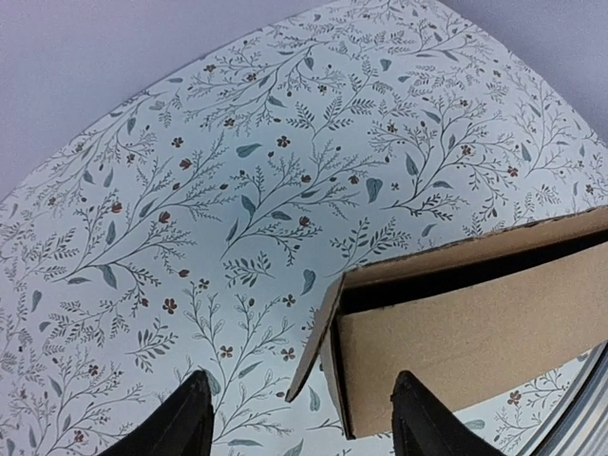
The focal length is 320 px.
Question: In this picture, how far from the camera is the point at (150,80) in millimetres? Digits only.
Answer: 440

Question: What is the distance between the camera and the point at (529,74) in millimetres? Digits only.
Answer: 457

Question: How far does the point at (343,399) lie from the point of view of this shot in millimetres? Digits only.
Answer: 128

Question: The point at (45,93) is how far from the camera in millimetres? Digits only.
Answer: 327

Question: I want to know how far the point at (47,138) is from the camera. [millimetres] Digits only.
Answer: 380

